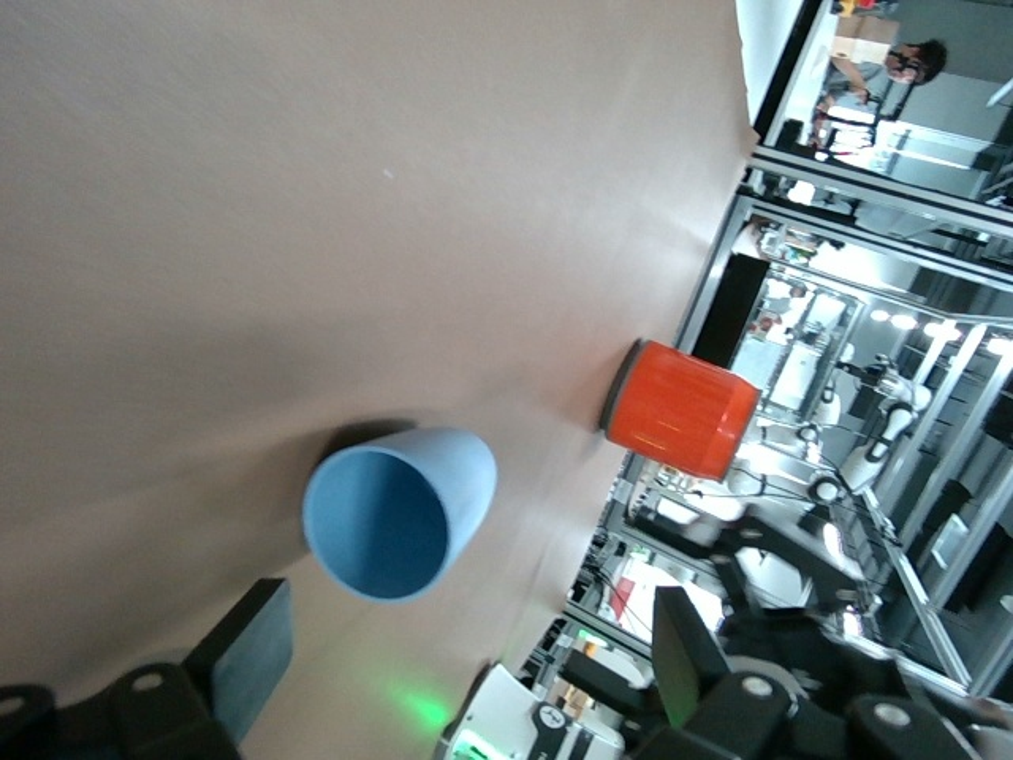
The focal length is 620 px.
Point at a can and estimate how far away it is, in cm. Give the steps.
Location: (682, 412)
Edge pixels: (656, 462), (698, 359)
Span in pixels = √((698 - 656)² + (462 - 359)²) = 111 px
Actual span ≈ 17.3 cm
Distance from the camera = focal length × actual span / span in pixels = 620 × 17.3 / 111 = 96.6 cm
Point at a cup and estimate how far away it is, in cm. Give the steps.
Location: (398, 510)
Edge pixels: (328, 573), (469, 432)
Span in pixels = √((469 - 328)² + (573 - 432)²) = 199 px
Actual span ≈ 10.9 cm
Distance from the camera = focal length × actual span / span in pixels = 620 × 10.9 / 199 = 34.0 cm
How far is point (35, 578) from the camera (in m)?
0.186
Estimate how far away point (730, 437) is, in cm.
90.3
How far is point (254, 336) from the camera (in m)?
0.229
